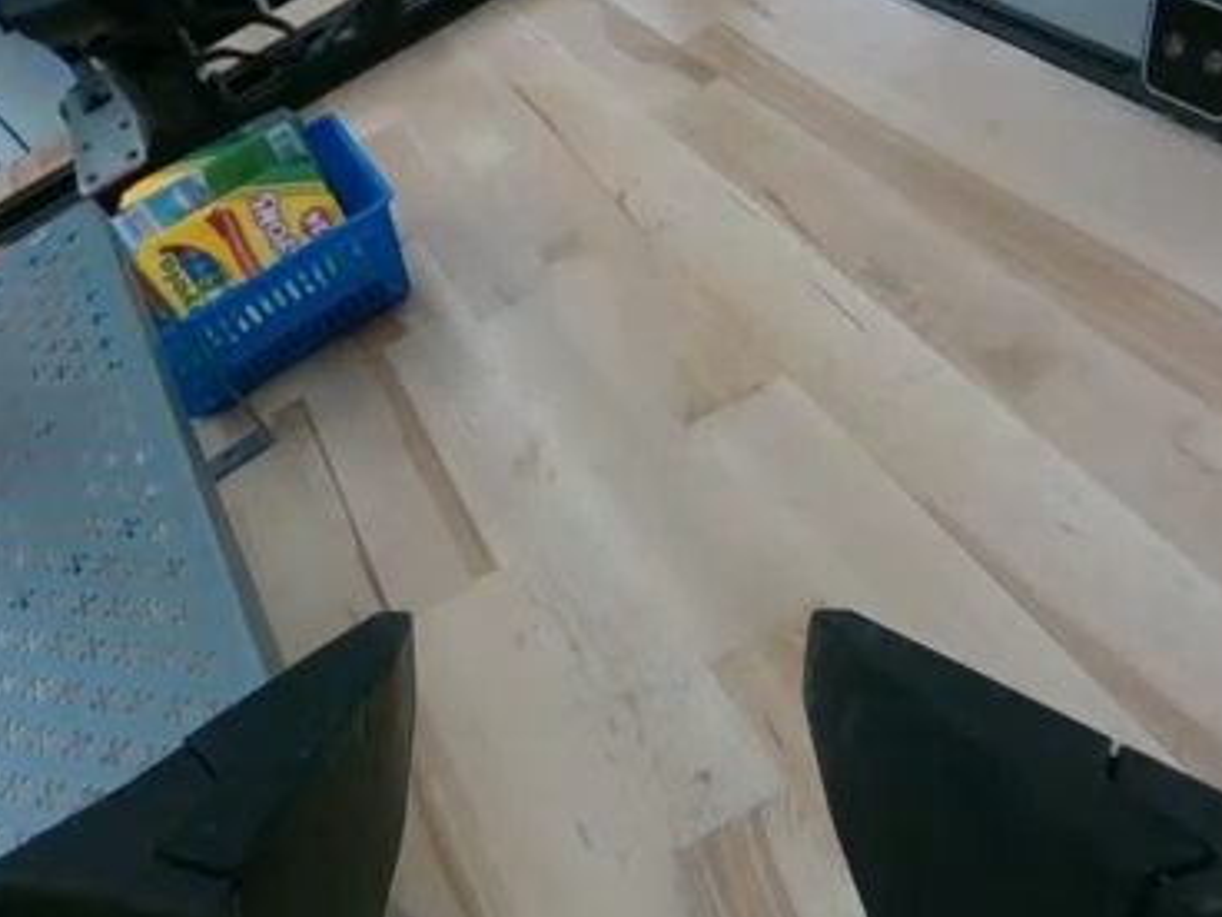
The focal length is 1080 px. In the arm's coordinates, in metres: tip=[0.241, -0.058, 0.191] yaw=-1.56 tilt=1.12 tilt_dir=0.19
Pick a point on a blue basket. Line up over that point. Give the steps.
Blue basket: pixel (283, 264)
Going straight down, the gripper lands: below the picture
Error right in the picture ≈ -0.178 m
Error up in the picture ≈ 0.331 m
Picture right, in the arm's axes = (cos(yaw), sin(yaw)) = (cos(-1.56), sin(-1.56)) = (0.011, -1.000)
Picture up, in the arm's axes = (-sin(yaw), cos(yaw)) = (1.000, 0.011)
Move = error right · picture right + error up · picture up = -0.178 · (0.011, -1.000) + 0.331 · (1.000, 0.011) = (0.329, 0.182) m
Target = tip + move = (0.241, -0.058) + (0.329, 0.182) = (0.570, 0.124) m
Length of the move = √(0.329² + 0.182²) = 0.376 m
Already lined up (within 0.02 m)? 0.376 ≥ 0.02, so no
